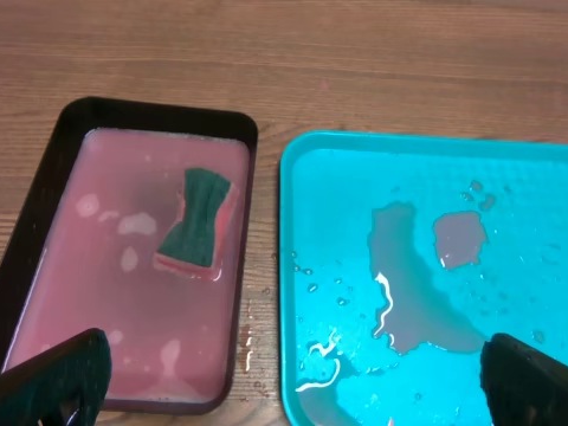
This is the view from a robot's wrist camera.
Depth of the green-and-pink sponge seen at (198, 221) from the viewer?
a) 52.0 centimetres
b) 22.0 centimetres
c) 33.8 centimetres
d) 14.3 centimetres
c

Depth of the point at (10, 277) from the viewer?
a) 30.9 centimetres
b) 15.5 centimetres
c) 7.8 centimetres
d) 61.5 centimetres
a

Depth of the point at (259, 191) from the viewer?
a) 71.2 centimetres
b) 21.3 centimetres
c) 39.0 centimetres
c

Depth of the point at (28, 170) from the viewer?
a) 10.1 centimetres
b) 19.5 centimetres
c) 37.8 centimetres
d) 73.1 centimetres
c

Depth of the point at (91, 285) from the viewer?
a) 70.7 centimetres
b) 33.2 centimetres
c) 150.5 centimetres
b

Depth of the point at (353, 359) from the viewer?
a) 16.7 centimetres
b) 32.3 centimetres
b

